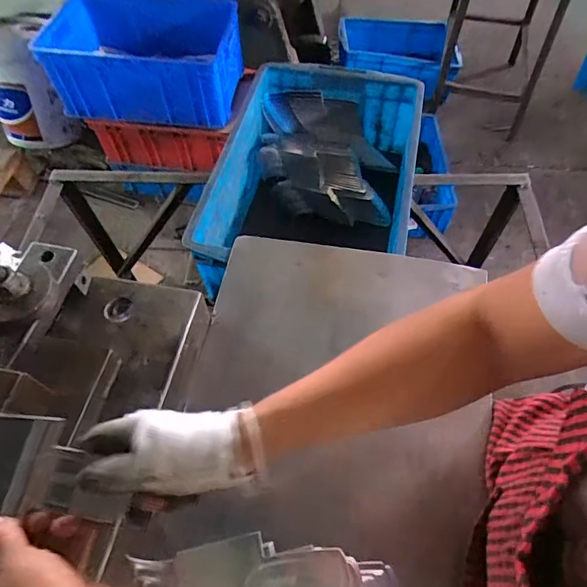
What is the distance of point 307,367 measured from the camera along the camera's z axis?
1.816ft

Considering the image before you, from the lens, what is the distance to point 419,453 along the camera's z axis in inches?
18.56

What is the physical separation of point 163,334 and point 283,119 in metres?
0.541

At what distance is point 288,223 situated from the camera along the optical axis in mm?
824

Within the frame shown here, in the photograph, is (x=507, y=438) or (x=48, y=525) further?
(x=507, y=438)

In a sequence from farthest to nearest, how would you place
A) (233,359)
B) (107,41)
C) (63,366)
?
(107,41), (233,359), (63,366)

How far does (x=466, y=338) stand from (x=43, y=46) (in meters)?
1.417

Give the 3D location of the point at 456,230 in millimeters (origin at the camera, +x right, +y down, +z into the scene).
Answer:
(537, -206, 1415)

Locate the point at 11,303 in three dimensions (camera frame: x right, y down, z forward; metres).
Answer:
(-0.263, 0.010, 0.425)

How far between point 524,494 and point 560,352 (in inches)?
6.26

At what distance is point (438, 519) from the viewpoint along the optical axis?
17.02 inches

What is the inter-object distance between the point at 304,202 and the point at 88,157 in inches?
51.38

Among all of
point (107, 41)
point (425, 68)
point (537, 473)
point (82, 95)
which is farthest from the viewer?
point (425, 68)

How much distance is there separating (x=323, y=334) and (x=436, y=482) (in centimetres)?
21.1

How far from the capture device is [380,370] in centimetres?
30.9

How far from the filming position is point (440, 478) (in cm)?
45.9

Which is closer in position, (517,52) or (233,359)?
(233,359)

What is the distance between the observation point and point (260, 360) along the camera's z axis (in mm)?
550

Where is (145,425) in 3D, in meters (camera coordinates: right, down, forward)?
(-0.101, 0.090, 0.304)

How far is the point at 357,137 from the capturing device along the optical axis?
887 millimetres

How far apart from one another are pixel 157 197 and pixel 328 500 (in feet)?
4.833

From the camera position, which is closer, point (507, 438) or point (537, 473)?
point (537, 473)

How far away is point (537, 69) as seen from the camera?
5.089 ft
